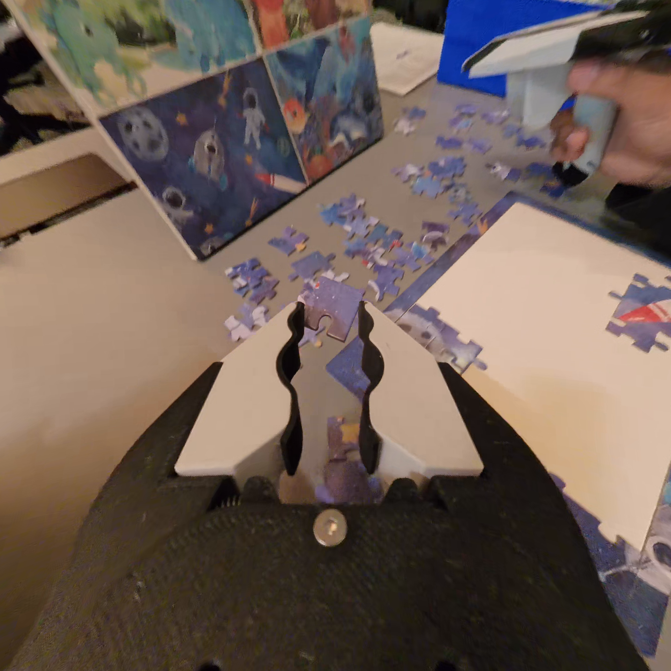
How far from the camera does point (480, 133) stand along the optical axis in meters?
0.38

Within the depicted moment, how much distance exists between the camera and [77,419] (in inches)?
7.42

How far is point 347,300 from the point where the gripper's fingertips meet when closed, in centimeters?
0.8

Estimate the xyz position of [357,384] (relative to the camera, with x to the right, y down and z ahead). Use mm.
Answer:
(16, 35, 201)

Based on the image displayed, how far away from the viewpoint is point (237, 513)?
0.05 meters

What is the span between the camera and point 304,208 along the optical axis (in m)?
0.30

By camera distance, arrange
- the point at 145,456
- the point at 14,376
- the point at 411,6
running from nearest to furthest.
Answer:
the point at 145,456 → the point at 14,376 → the point at 411,6

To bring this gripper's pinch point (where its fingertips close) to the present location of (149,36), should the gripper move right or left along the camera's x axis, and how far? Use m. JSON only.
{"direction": "left", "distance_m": 0.126}

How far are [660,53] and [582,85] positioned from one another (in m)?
0.04

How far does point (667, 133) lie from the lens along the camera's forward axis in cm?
20.8

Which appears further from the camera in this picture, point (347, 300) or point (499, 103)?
point (499, 103)

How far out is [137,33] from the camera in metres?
0.19

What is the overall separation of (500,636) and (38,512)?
0.24m

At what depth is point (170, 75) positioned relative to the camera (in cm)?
20.3

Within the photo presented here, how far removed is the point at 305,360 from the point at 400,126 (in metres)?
0.38

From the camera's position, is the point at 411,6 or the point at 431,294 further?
the point at 411,6

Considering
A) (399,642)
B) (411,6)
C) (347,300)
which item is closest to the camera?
(399,642)

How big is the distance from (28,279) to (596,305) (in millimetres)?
493

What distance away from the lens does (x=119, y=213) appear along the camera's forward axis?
0.973 ft

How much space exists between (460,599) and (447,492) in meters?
0.02

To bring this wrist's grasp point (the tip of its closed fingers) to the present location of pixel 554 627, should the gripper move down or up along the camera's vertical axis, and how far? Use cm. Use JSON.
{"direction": "down", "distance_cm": 5.6}

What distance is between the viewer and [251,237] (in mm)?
279

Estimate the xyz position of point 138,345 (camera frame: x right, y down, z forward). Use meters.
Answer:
(-0.152, 0.007, 0.217)

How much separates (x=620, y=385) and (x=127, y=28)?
1.348ft

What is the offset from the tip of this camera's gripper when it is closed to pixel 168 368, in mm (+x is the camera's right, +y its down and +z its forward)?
(-123, 39, 55)

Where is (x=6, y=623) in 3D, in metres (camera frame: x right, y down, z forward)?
(-0.161, 0.141, 0.138)

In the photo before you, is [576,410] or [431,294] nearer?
[576,410]
